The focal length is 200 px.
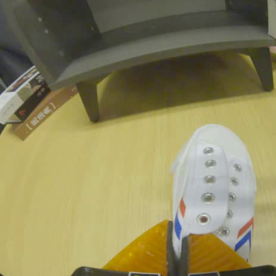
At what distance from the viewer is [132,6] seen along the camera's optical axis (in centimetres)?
40.2

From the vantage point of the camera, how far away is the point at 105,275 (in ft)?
0.222

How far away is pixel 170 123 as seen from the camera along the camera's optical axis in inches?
12.07

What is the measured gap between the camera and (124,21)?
17.34 inches

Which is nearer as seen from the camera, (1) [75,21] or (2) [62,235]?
(2) [62,235]

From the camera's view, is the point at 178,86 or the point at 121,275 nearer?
the point at 121,275

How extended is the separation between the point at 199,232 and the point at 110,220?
5.49 inches

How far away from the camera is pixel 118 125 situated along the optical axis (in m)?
0.350

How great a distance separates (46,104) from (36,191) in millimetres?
282

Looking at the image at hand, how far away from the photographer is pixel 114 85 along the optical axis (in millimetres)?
470

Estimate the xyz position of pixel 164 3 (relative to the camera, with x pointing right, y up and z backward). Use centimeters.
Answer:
(4.5, 40.3, -39.1)

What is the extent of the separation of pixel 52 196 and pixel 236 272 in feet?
0.967

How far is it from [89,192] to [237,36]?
0.331m

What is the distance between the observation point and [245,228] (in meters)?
0.117

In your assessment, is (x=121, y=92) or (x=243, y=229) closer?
(x=243, y=229)

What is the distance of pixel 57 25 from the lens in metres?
0.287

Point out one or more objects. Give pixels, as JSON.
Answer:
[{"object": "grey shoe cabinet", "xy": [155, 40]}, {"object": "white shoe", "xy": [214, 187]}]

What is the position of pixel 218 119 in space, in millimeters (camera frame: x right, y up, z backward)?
(121, 34, -279)
